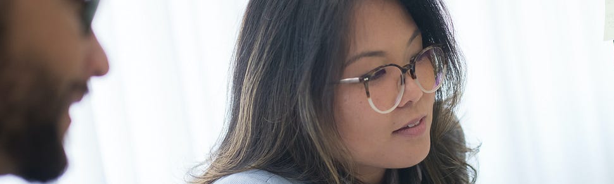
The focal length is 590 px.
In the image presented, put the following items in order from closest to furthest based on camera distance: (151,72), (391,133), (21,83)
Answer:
(21,83), (391,133), (151,72)

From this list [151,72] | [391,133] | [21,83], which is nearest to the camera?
[21,83]

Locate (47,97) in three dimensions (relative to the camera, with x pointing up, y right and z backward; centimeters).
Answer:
(0, -18, -44)

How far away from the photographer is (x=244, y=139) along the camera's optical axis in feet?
3.17

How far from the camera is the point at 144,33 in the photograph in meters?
1.30

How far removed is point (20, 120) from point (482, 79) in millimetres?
1157

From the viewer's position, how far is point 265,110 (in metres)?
0.94

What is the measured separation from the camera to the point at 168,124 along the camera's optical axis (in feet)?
4.29

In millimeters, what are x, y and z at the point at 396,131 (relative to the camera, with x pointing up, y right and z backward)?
(-63, 142, -930)

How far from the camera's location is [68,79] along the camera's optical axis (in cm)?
45

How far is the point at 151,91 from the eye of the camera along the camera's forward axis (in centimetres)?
130

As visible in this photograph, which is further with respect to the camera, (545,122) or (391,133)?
(545,122)

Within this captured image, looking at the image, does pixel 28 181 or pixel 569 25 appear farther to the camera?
pixel 569 25

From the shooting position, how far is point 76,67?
46cm

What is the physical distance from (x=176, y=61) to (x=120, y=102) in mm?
142

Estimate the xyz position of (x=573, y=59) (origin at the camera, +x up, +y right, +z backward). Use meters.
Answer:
(0.08, 0.65, -1.39)

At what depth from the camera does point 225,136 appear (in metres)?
1.05

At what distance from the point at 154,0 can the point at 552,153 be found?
100cm

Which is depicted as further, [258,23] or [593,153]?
[593,153]

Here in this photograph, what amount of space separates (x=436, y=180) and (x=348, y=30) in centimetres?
40

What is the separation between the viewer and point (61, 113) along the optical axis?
46cm

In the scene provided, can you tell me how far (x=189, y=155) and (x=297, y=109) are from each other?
19.5 inches

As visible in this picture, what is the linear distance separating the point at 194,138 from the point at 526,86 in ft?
2.60
